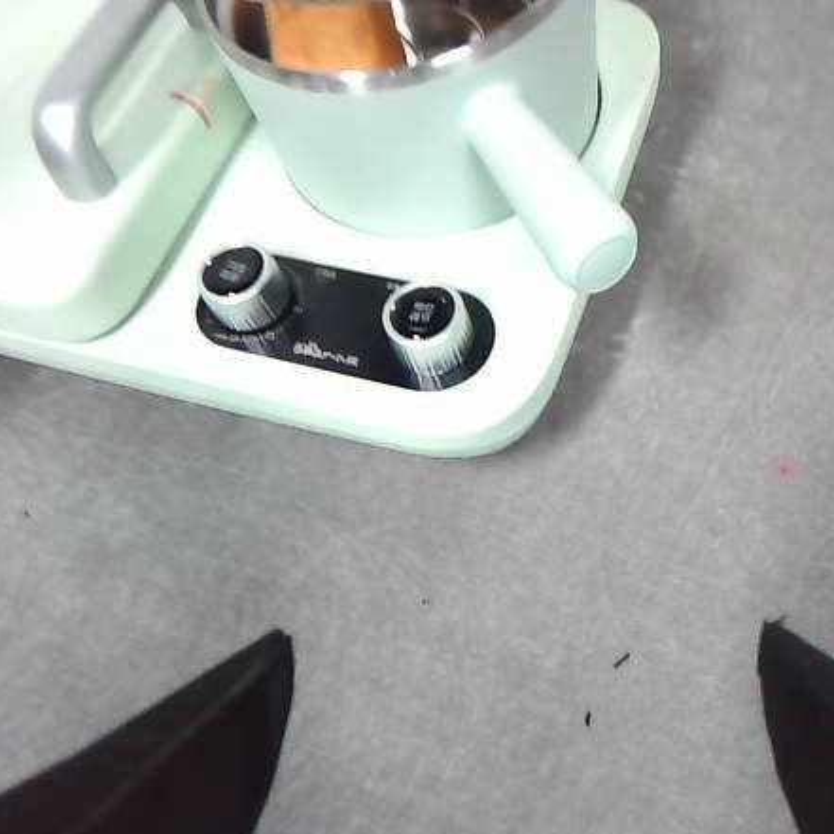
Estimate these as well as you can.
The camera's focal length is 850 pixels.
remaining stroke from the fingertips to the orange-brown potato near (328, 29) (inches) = 10.2
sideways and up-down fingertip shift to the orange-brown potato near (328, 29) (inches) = 2.9 to the left and 4.1 up
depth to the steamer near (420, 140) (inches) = 12.6
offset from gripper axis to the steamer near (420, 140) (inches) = 1.5 to the left and 2.5 up
